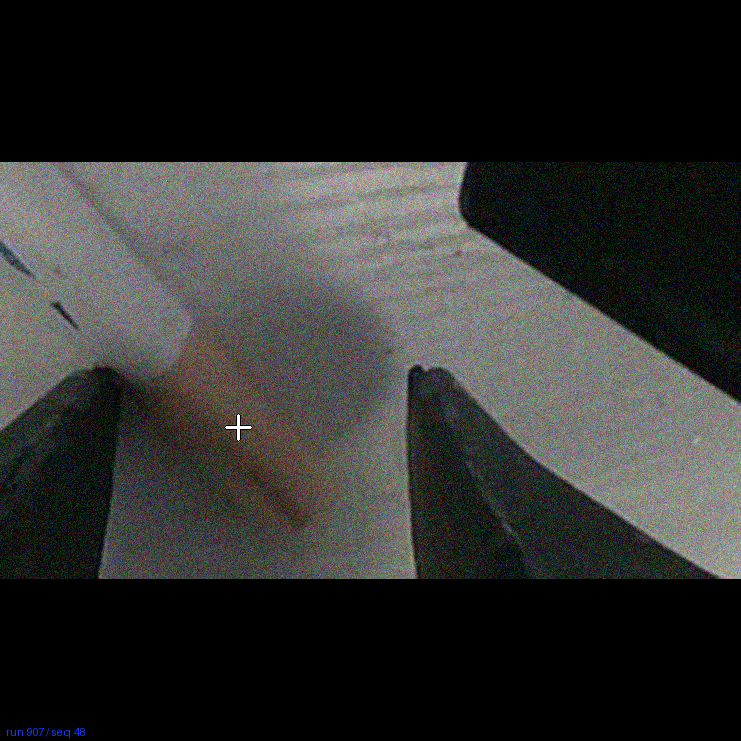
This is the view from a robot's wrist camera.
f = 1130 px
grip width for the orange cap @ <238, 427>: 1.3 centimetres
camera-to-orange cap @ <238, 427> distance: 15.2 centimetres
